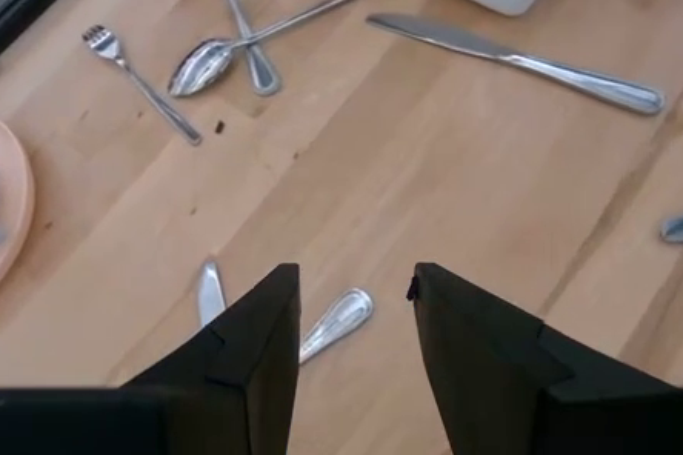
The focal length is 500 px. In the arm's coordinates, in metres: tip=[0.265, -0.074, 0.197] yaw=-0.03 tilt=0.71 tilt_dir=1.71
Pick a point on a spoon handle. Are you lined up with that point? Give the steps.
Spoon handle: pixel (334, 323)
Going straight down, the gripper lands at: (373, 350)
Offset right in the image ≈ -0.023 m
Offset up in the image ≈ 0.016 m
Image right, in the arm's axes = (cos(yaw), sin(yaw)) = (cos(-0.03), sin(-0.03)) = (1.000, -0.030)
Image up, in the arm's axes = (-sin(yaw), cos(yaw)) = (0.030, 1.000)
Move = offset right × image right + offset up × image up = -0.023 × (1.000, -0.030) + 0.016 × (0.030, 1.000) = (-0.023, 0.017) m
Goal = tip + move = (0.265, -0.074) + (-0.023, 0.017) = (0.242, -0.057) m
Distance to move = √((-0.023)² + 0.017²) = 0.029 m
Lined up (within 0.02 m)? 0.029 ≥ 0.02, so no
